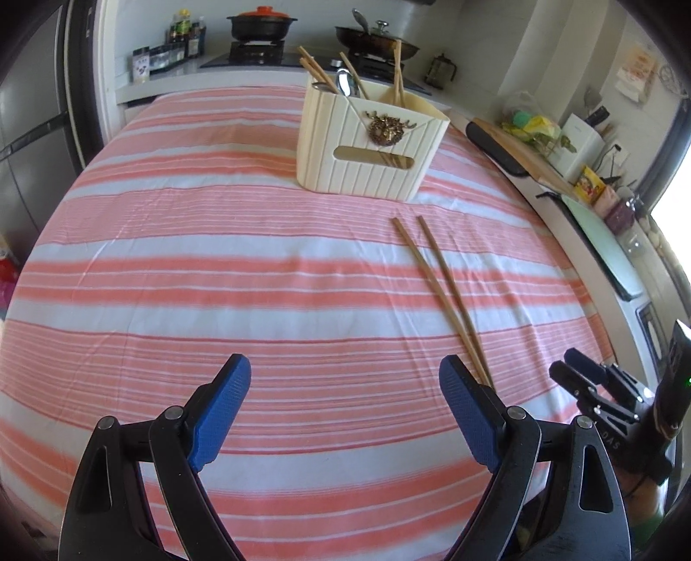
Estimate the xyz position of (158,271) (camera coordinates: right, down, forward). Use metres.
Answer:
(-0.165, -0.013, 0.196)

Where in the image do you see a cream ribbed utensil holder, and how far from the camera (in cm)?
[367, 143], 25.5 cm

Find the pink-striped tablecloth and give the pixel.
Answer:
[216,276]

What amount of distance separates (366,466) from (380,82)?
889mm

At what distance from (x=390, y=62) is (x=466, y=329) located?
0.97 metres

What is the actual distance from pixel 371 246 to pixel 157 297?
0.21m

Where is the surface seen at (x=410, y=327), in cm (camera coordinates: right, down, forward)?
(5.9, 3.6, 22.4)

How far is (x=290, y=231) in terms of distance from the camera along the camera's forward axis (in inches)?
10.14

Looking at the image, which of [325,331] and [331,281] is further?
[331,281]

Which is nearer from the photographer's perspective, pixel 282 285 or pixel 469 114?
pixel 282 285

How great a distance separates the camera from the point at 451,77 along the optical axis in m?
0.87

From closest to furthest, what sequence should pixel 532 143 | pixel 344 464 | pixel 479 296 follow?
pixel 344 464, pixel 479 296, pixel 532 143

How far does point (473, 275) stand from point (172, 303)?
12.16 inches

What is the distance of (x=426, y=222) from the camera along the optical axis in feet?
1.05

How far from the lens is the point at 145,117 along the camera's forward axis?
0.36m

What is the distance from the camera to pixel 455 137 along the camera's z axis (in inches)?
23.82

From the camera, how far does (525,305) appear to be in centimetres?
27.9

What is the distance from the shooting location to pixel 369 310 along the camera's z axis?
224 millimetres

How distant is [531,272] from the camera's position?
324mm
